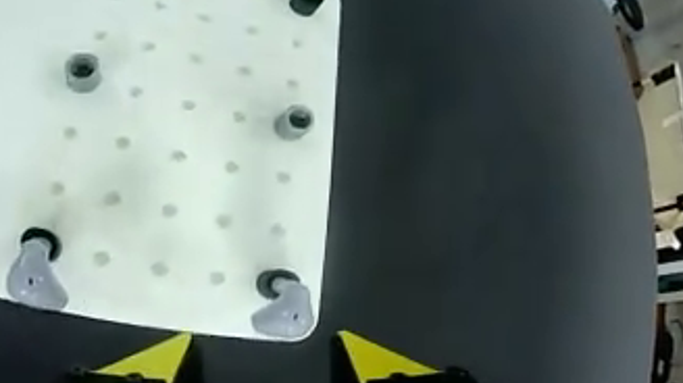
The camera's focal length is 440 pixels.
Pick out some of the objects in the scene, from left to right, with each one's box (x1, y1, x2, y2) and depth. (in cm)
- gray plastic part: [6, 237, 69, 310], 9.6 cm
- gray plastic part: [65, 54, 102, 94], 13.6 cm
- gray plastic part: [252, 279, 314, 339], 12.0 cm
- gray plastic part: [275, 104, 314, 139], 16.6 cm

